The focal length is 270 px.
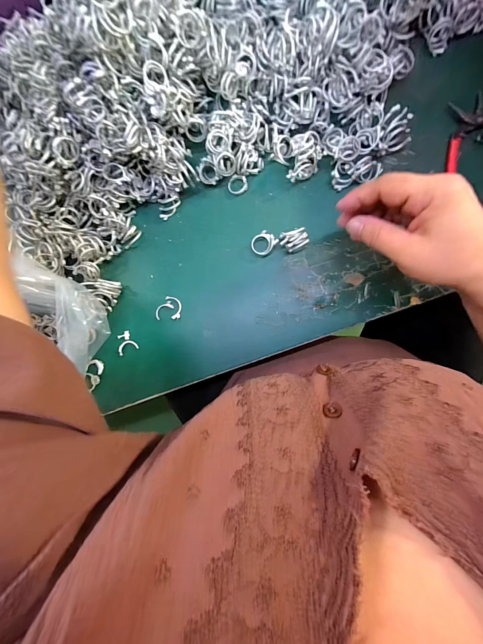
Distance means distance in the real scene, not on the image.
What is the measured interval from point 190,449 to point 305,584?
7.9 centimetres

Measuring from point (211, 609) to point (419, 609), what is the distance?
88 millimetres

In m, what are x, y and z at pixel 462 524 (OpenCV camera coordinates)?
(0.104, 0.095, 0.125)

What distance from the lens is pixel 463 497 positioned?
13.1cm

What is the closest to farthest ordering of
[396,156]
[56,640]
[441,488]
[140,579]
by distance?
[56,640], [140,579], [441,488], [396,156]

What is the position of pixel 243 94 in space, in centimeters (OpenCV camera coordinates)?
(0.3, -25.1, 29.4)

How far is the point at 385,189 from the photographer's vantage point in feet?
0.635

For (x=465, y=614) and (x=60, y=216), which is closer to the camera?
(x=465, y=614)

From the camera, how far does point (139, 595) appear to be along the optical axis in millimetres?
102

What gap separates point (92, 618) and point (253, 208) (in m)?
0.326

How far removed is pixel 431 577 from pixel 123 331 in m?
0.316

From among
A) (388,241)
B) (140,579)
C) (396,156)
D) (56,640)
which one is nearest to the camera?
(56,640)

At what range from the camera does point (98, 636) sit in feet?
0.293

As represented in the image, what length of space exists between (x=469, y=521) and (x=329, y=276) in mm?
225

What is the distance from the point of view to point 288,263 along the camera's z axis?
0.304 m

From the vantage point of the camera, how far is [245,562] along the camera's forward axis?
0.385 ft

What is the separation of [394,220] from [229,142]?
185 mm

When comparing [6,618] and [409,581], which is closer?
[6,618]

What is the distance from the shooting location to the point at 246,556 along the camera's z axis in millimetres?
119

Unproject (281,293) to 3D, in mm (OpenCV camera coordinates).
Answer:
(45, -32, 303)

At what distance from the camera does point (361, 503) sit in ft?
0.410

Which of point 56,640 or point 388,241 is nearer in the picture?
point 56,640

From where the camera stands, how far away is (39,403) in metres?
0.127
